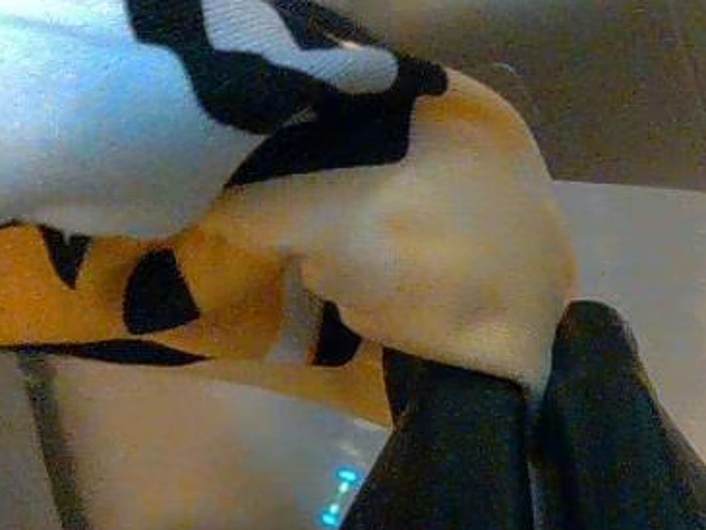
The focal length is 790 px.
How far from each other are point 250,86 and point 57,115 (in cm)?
1.5

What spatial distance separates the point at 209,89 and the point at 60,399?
55.2 cm

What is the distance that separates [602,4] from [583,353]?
0.287 ft

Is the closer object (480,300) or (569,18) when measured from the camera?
(480,300)

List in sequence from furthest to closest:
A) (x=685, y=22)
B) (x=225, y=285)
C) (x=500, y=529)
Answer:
(x=685, y=22)
(x=225, y=285)
(x=500, y=529)

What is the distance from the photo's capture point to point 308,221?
0.08 m

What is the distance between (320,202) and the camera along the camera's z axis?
0.08 m

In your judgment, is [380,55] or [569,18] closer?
[380,55]

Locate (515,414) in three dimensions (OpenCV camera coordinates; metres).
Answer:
(0.015, 0.014, 0.070)

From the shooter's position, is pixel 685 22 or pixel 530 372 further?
pixel 685 22

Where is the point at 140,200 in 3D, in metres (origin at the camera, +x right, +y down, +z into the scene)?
(-0.018, -0.005, 0.069)

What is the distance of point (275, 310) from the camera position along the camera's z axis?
0.09 meters

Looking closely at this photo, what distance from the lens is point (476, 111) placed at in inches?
3.16

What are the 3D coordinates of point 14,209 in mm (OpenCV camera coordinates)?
(-27, -4, 67)

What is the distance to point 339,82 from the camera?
0.229 feet

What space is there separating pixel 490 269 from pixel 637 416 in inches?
0.78

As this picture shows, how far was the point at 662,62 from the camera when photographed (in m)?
0.14

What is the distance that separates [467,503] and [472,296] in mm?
21

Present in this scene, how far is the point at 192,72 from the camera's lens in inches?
2.56

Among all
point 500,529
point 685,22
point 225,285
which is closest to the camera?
point 500,529

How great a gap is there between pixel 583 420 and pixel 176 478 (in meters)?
0.54

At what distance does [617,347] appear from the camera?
0.08 meters

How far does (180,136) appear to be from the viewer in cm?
6.6
